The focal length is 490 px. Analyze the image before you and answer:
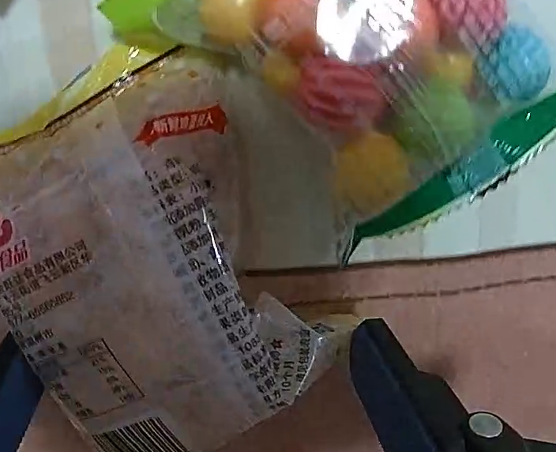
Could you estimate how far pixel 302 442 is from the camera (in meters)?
0.23

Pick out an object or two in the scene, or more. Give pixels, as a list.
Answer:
- gumball bag (369, 7)
- clear-backed snack pack (140, 259)

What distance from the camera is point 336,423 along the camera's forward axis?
227mm

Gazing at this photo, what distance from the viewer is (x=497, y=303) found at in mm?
192

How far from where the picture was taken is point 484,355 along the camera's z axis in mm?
202

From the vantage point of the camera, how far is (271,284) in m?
0.19

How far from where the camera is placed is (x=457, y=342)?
0.20 m

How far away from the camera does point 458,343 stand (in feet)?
0.66

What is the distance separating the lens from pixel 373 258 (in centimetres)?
18.9
